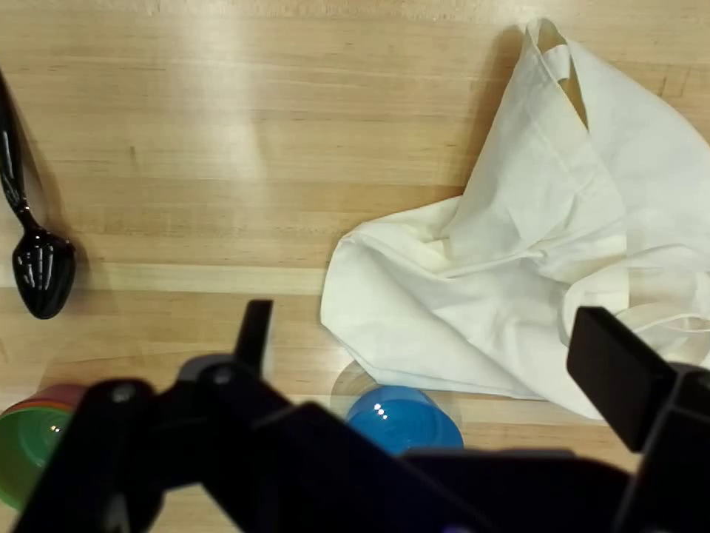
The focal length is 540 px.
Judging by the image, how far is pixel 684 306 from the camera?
45.7 cm

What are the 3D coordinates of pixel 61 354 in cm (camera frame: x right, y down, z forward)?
(-28.3, 8.5, 51.0)

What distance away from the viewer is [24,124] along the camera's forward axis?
44.2 centimetres

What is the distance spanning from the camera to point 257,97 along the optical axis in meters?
0.445

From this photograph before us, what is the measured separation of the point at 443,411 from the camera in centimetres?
54.9

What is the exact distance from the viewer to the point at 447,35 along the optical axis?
1.436 ft

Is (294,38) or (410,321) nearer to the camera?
(294,38)

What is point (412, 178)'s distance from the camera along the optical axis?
1.554 ft

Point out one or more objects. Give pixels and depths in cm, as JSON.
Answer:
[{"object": "blue bowl", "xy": [400, 414], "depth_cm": 51.9}]

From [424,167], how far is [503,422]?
27.2 centimetres

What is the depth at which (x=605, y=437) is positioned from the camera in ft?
1.867

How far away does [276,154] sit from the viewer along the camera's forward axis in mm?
461

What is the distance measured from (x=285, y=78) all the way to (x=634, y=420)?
0.383m

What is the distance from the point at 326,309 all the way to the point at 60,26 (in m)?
0.320

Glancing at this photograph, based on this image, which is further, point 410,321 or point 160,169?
point 410,321

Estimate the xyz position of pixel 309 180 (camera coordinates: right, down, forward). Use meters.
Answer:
(-0.040, -0.074, 0.469)

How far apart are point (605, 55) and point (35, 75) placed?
0.462 metres
